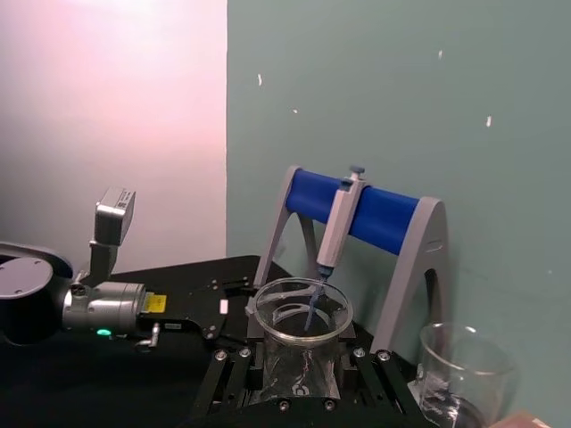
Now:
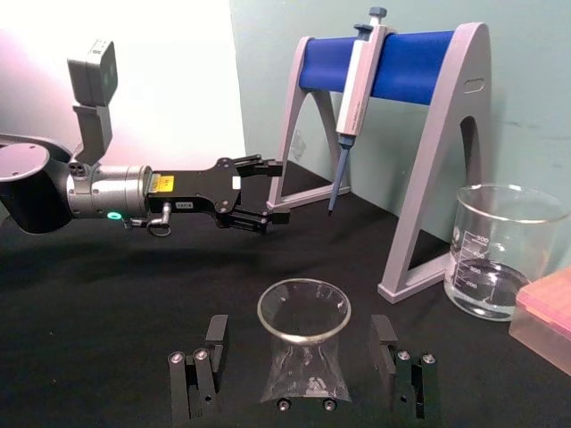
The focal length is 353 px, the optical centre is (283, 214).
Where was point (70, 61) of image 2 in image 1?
[98, 211]
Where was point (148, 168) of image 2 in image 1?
[143, 287]
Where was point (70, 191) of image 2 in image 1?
[66, 308]
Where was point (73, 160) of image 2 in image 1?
[76, 282]
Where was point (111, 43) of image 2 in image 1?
[134, 193]
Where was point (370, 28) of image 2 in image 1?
[351, 182]
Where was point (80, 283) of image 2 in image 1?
[51, 392]
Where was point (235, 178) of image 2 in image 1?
[222, 302]
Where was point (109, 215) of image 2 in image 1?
[99, 331]
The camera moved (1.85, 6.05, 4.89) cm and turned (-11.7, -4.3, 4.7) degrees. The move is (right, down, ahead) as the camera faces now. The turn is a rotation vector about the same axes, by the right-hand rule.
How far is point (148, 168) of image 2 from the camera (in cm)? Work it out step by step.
In image 1: (143, 287)
Lens distortion: small
With the camera's turn undone = (143, 287) rotated by (11.7, 4.3, -4.7) degrees = (179, 223)
Parallax in y = 223 − 168 = 55 px
Pixels from centre = 223 − 214 = 9 px
Depth = (focal length × move down − pixels from centre × move ahead) / parallax = (353 × 6.05 − 9 × 4.89) / 55 = (2135.65 − 44.01) / 55 = 2091.64 / 55 = 38.0 cm
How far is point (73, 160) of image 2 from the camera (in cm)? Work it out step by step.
In image 1: (76, 282)
Lens distortion: small
With the camera's turn undone = (76, 282) rotated by (11.7, 4.3, -4.7) degrees = (117, 223)
Parallax in y = 223 − 160 = 63 px
Pixels from centre = 223 − 214 = 9 px
Depth = (focal length × move down − pixels from centre × move ahead) / parallax = (353 × 6.05 − 9 × 4.89) / 63 = (2135.65 − 44.01) / 63 = 2091.64 / 63 = 33.2 cm
